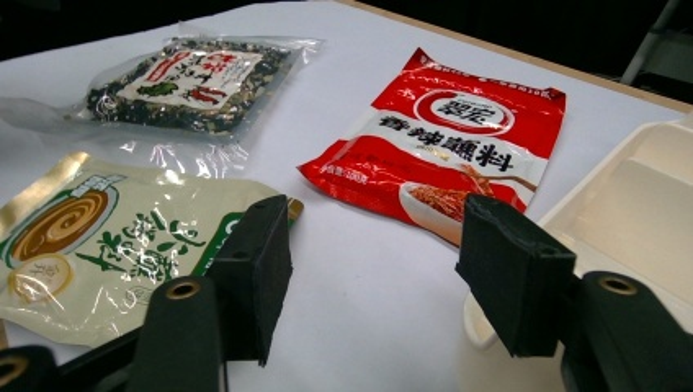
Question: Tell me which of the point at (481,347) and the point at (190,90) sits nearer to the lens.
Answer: the point at (481,347)

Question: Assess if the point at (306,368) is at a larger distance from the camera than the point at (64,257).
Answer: no

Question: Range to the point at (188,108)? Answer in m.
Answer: about 0.309 metres

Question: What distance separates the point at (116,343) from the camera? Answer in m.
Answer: about 0.064 metres

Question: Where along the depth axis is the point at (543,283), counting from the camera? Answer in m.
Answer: about 0.068 metres

